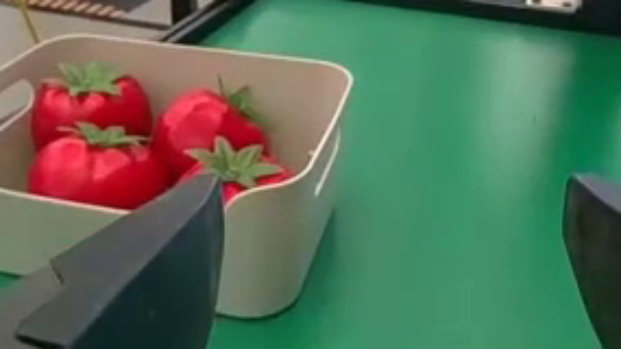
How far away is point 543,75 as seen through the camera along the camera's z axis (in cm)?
59.2

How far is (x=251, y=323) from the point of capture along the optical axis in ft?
1.15

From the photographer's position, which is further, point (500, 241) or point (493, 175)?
point (493, 175)

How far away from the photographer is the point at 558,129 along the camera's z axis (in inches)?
20.21

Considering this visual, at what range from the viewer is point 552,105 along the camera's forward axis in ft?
1.78

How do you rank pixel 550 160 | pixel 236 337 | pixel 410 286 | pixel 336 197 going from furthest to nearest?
1. pixel 550 160
2. pixel 336 197
3. pixel 410 286
4. pixel 236 337

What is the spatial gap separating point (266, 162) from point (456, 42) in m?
0.36

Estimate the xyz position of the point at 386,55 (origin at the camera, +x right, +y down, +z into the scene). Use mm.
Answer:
(69, -107, 628)

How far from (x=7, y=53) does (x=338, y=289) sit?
9.089 ft

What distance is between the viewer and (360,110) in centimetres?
53.7

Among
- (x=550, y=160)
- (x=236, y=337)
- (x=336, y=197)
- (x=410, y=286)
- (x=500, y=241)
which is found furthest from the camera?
(x=550, y=160)

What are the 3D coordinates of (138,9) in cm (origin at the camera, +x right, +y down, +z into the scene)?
(-77.7, -74.6, 316.2)

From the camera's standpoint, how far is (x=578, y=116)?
530 mm

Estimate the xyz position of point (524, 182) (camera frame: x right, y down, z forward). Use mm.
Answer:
(138, 4, 454)

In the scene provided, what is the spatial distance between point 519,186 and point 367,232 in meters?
0.11

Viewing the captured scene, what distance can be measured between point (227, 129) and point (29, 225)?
10.9cm

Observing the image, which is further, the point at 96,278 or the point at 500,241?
the point at 500,241

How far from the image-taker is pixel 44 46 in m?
0.43

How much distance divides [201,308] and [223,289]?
249mm

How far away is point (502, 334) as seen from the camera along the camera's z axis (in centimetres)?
34.4

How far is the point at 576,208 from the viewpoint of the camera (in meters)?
0.11

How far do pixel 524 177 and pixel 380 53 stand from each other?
221 millimetres

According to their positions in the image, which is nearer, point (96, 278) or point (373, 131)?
point (96, 278)
